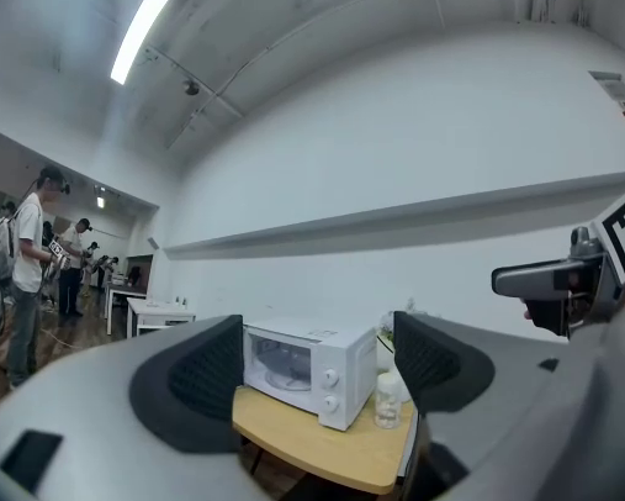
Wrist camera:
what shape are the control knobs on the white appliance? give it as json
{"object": "control knobs", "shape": "round"}

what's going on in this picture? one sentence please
a gripper's two dark-padded fingers are in front of a white microwave on a small wooden-topped table, in a big white room with people standing off to the left.

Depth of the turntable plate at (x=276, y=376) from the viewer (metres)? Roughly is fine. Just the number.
0.65

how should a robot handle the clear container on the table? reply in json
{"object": "clear container", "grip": "gently around the sides", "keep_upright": true, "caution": "avoid squeezing hard or bumping the things next to it"}

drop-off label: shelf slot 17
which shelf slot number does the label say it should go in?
it should go in shelf slot 17.

